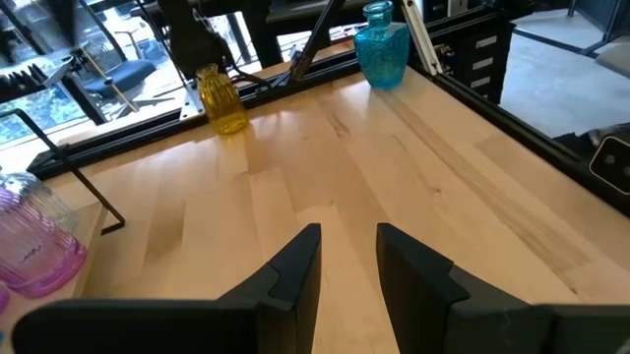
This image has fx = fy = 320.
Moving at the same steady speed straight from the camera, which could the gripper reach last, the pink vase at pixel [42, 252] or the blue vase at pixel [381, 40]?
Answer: The blue vase
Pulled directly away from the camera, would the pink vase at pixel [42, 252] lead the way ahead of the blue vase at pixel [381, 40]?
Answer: No
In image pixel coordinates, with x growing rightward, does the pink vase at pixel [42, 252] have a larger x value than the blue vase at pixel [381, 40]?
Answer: No
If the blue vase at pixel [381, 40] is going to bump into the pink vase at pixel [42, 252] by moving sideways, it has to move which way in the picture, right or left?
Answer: Left
